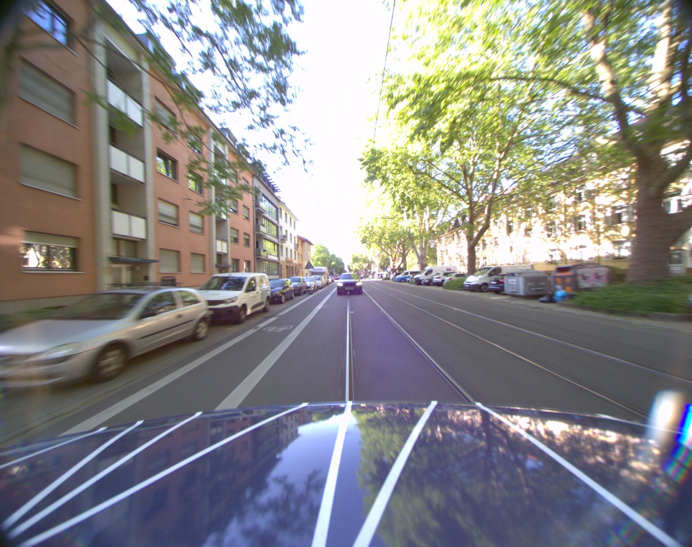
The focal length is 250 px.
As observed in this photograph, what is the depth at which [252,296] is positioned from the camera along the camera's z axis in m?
9.81

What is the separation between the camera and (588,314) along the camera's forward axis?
9.08 meters

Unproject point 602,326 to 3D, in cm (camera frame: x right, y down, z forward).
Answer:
(754, 157, 722)

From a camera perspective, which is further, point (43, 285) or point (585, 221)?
point (585, 221)

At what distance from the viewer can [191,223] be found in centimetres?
1755

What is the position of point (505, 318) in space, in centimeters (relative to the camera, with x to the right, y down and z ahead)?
(561, 158, 867)

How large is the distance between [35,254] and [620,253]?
35.9m

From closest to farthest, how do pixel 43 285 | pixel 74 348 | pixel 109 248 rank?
pixel 74 348 → pixel 43 285 → pixel 109 248

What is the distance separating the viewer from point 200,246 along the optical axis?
1828cm

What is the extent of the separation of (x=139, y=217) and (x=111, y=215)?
1.79 metres

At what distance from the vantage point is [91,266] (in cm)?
1055

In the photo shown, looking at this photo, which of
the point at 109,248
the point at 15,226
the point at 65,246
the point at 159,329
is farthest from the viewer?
the point at 109,248

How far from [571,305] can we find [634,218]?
12.6 ft

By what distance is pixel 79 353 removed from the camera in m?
3.70

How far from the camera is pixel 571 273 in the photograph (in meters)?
11.5

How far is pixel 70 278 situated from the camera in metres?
9.77

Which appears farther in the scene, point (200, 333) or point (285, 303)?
point (285, 303)

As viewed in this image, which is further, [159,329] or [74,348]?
[159,329]

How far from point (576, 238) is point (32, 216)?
3704cm

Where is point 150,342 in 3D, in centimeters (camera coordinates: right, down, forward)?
(-375, 132, 485)

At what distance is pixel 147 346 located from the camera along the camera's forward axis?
4.80 meters

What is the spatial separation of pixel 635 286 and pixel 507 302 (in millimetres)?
4745

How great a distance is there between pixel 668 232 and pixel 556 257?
25.1 m
